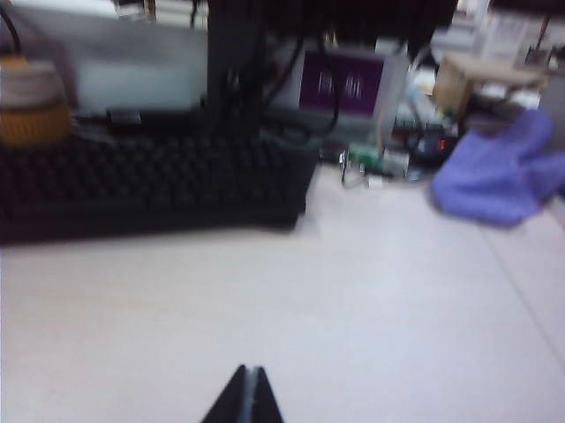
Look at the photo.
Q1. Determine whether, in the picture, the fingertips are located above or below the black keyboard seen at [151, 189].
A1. Below.

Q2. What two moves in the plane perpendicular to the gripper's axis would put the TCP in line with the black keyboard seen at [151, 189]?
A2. 13.7cm to the left, then 10.1cm down.

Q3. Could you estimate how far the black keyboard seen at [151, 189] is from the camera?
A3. 41.4cm.

